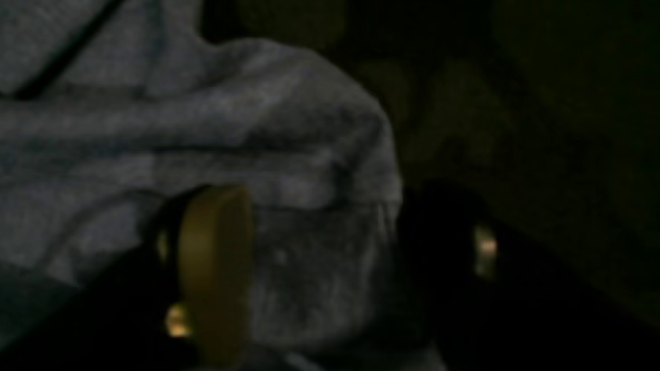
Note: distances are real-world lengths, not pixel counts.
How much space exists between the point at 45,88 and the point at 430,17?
0.094 metres

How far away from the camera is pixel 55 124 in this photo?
0.322 feet

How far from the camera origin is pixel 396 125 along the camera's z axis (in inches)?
4.36

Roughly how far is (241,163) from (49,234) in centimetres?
4.9

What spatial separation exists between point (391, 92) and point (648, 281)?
0.286 ft

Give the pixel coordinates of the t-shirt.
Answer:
(314, 282)

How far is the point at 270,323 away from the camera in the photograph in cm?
9.9

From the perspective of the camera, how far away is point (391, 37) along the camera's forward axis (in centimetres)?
10.9

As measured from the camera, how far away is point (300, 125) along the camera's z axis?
9.9 centimetres

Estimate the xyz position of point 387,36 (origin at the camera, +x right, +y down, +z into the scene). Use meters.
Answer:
(0.014, -0.037, 0.109)

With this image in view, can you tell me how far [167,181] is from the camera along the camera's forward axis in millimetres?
103

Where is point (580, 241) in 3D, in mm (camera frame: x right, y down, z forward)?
(67, 15, 114)

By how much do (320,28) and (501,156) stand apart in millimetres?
56

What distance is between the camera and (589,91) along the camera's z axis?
0.364 ft

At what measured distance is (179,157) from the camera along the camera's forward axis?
103mm
